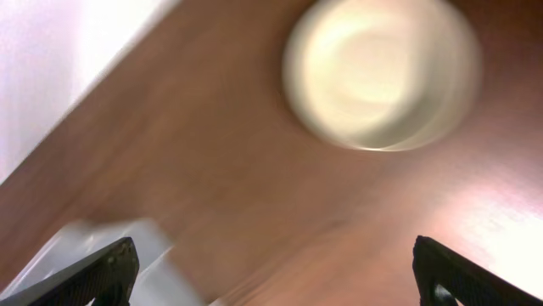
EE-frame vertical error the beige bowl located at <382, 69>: 1.8cm up
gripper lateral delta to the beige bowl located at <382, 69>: 15.4cm right
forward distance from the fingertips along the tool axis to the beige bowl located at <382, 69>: 32.1cm
